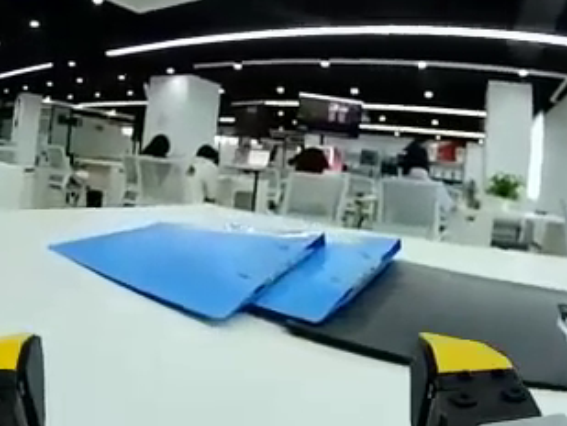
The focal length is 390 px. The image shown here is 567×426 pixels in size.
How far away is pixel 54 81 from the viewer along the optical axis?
448.8cm

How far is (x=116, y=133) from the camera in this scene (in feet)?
15.83

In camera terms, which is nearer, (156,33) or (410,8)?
(410,8)

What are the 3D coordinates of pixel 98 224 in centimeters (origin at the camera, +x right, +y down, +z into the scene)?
(-36.4, 3.0, 71.0)

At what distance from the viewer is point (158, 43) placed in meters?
4.46

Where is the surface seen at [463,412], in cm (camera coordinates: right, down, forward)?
(4.4, 4.7, 7.6)

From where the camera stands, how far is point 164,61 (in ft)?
15.70

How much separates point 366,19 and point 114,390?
15.065ft

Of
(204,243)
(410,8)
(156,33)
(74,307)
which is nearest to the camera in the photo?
(74,307)

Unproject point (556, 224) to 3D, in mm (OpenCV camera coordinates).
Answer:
(2455, 181, 2853)

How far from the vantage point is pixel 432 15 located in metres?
3.70

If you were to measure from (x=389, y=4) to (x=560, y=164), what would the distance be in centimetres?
328.6

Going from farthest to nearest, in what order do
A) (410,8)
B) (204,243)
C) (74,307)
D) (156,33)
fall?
(156,33)
(410,8)
(204,243)
(74,307)

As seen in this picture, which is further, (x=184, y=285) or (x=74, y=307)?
(x=184, y=285)

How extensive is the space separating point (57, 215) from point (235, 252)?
18.71 inches

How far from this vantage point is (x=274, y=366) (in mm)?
289

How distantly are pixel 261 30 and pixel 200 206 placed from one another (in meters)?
3.77

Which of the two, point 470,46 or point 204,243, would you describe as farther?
point 470,46

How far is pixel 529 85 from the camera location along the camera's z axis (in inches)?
196.53

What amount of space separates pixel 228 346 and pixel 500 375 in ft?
0.84

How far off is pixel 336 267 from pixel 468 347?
1.171 feet

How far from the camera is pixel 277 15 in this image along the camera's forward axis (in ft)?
13.52

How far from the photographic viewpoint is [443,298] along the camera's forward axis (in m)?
0.43
